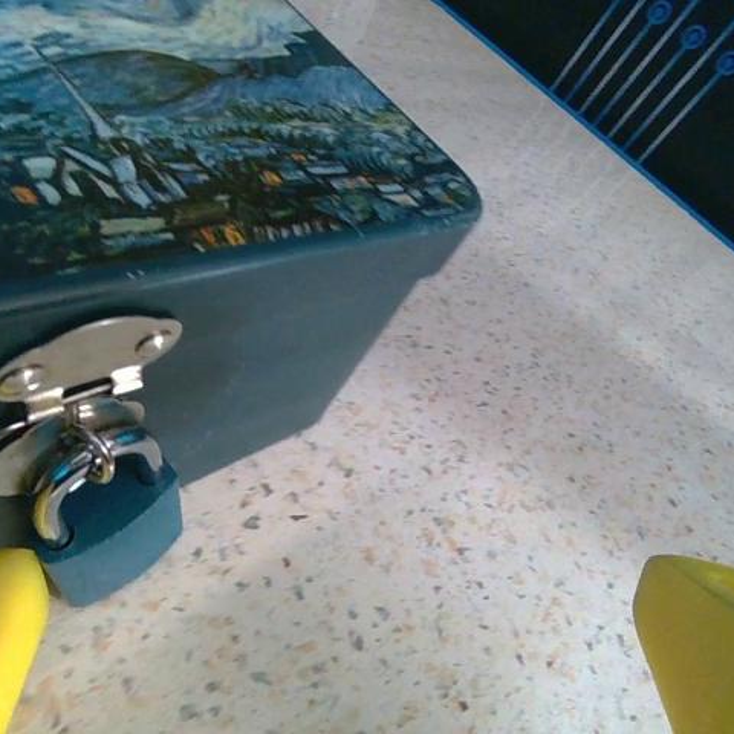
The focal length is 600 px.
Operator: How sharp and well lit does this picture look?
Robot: The scene is fairly bright and clear enough to make out, though the image looks a little soft and grainy.
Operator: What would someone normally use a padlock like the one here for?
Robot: Keeping something locked shut
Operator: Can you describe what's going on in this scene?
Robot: A dark blue-grey box with a painted village landscape on its lid sits on a pale speckled surface, with a teal padlock hanging from its silver hasp. Two yellow gripper fingers reach in from the lower edges. A black area with blue and grey line markings shows in the upper right corner.
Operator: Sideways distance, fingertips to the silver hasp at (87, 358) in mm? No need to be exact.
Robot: Left 30 mm.
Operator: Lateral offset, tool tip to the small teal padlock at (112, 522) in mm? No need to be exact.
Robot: Left 37 mm.
